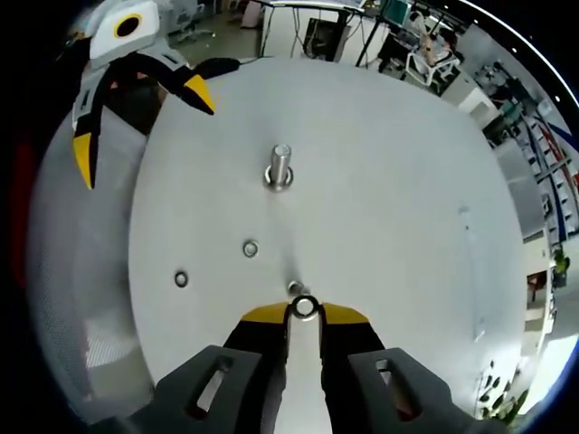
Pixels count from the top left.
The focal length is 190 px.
Q1. Need depth of point x=365, y=143 from the camera. In metres, please.
A1. 0.288

Q2. Depth-wise, which is further back, point x=156, y=147 or point x=169, y=348?
A2. point x=156, y=147

Q3. What's the distance between point x=275, y=259 and point x=156, y=147? In metres, please.
A3. 0.256

Q4. Give me the depth of point x=275, y=259. In metres, please.
A4. 0.211

Q5. Checking: how far is point x=317, y=262 from my camera right now? In metres, please.
A5. 0.217

